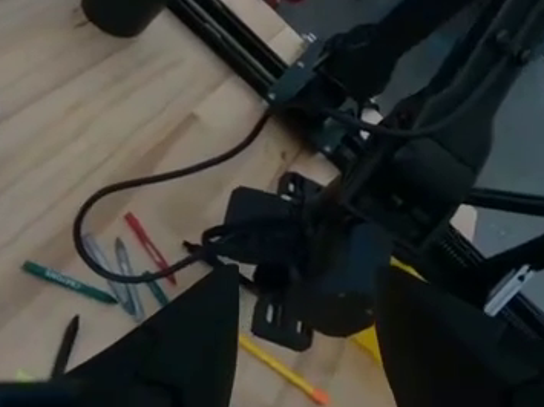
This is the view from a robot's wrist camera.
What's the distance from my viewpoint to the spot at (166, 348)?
It's roughly 2.6 inches from the lens.

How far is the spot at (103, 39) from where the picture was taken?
About 23.4 inches.

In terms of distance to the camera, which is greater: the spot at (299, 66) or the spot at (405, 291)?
It's the spot at (299, 66).

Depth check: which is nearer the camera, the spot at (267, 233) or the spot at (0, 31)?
That would be the spot at (267, 233).

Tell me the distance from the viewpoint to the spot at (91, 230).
I'd estimate 18.9 inches.

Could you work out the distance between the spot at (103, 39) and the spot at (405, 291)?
Around 23.4 inches.

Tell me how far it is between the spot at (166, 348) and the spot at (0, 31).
About 22.3 inches.

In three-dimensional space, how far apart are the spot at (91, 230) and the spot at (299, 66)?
~16.9 inches

